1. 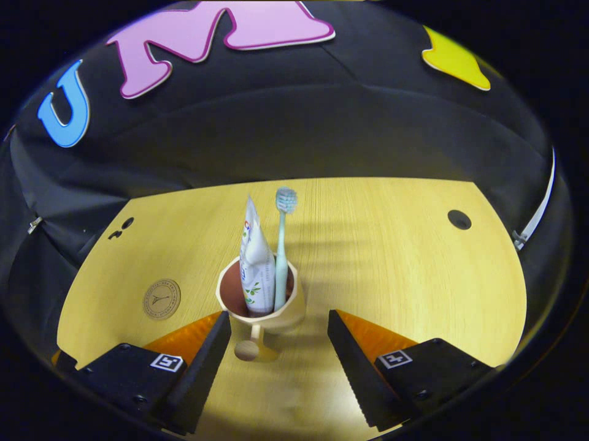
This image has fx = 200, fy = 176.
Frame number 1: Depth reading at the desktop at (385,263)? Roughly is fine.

26 centimeters

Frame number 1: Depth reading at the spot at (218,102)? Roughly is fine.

26 centimeters

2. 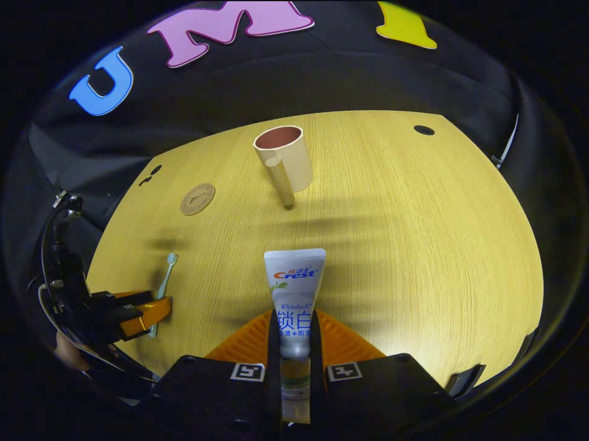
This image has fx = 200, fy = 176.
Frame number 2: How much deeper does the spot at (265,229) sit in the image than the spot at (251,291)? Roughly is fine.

6 centimeters

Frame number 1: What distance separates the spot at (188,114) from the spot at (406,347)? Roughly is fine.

43 centimeters

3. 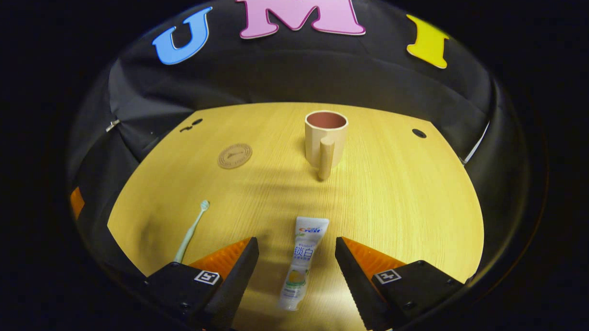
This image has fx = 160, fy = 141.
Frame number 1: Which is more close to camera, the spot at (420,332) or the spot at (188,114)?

the spot at (420,332)

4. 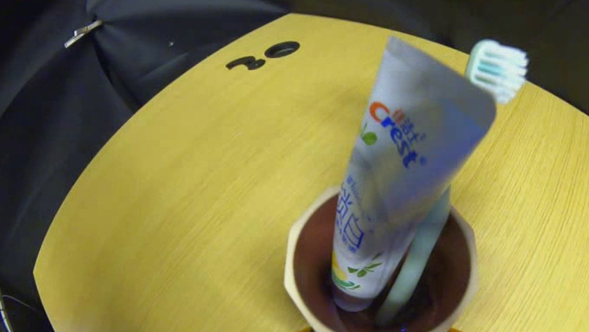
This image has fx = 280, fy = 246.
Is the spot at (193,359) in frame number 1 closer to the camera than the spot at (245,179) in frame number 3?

yes

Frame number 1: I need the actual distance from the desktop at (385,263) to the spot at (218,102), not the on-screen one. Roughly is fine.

39 centimeters

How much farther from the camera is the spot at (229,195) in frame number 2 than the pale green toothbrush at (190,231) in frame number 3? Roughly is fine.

15 centimeters

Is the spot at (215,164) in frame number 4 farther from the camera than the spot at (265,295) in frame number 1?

yes

